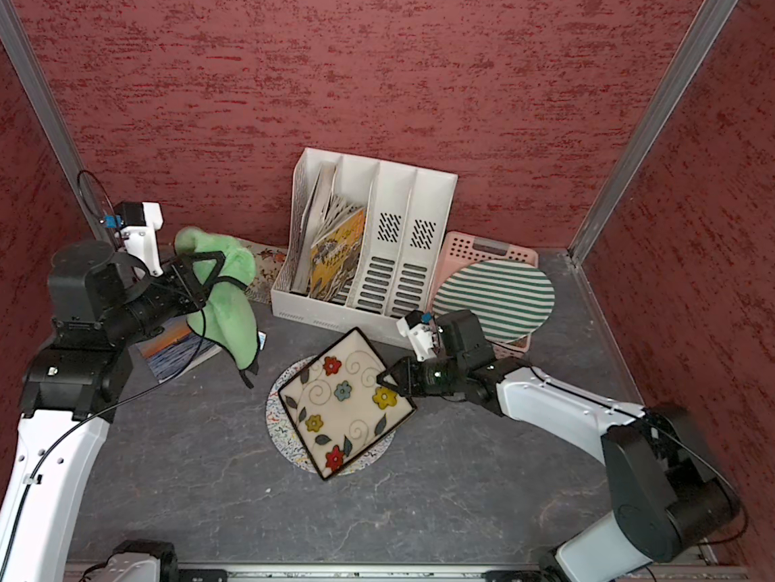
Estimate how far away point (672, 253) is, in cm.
94.8
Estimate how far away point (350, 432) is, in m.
0.875
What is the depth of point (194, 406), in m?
0.963
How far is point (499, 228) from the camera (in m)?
1.229
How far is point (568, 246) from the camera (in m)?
1.269
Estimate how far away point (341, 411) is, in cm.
90.1
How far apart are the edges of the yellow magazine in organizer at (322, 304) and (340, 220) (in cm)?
21.3
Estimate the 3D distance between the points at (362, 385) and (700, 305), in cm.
62.1
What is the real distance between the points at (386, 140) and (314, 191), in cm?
19.3
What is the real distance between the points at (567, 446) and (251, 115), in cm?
88.7
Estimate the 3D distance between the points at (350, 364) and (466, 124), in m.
0.543
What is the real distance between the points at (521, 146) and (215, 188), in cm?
68.2
